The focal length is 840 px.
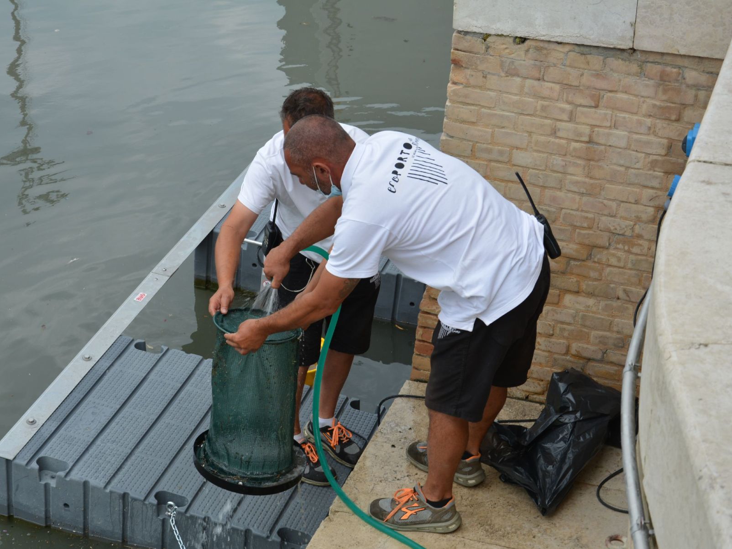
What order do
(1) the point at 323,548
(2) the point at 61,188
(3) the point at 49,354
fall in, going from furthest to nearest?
(2) the point at 61,188 > (3) the point at 49,354 > (1) the point at 323,548

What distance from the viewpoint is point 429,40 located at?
43.7ft

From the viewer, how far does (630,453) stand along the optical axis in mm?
1951

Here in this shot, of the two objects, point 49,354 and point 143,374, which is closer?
point 143,374

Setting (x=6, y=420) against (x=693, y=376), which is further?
(x=6, y=420)

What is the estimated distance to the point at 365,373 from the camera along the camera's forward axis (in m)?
6.39

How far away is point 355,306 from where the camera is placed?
13.7 ft

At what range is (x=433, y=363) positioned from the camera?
354 centimetres

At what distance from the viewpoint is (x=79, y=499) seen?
4.48 metres

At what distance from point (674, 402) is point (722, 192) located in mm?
1062

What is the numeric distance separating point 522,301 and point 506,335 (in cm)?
15

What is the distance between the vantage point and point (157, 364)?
17.6ft

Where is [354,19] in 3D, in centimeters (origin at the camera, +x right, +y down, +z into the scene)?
(-19, -424, 1401)

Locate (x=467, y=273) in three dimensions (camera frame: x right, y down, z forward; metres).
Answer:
(0.40, -0.01, 3.32)

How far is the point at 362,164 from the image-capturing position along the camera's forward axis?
3.13m

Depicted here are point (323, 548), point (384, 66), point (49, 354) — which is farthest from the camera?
point (384, 66)

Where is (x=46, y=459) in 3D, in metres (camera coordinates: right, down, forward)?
(-1.72, 0.99, 4.55)

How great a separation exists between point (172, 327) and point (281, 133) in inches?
127

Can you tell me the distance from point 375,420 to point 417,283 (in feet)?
5.65

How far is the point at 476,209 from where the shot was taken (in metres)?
3.26

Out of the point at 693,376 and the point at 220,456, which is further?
the point at 220,456

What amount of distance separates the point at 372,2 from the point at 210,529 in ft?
39.7

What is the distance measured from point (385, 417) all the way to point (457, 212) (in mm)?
1745
